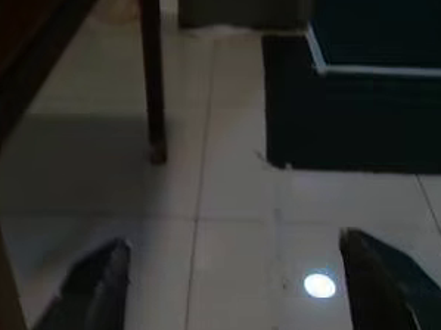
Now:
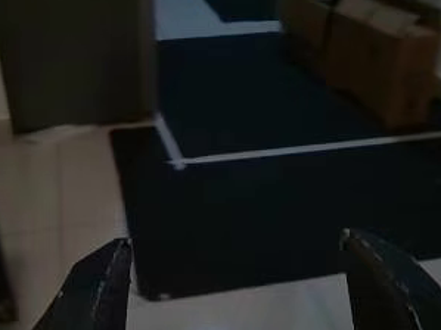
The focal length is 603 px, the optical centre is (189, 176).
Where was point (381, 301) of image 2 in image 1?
on the gripper
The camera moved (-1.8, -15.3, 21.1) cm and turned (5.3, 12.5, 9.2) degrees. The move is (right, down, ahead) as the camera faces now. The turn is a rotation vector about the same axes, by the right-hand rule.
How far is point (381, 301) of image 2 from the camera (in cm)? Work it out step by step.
Match in image 1: it moves with the camera, so can't triangulate
Depth by eye ≈ 8.8 cm
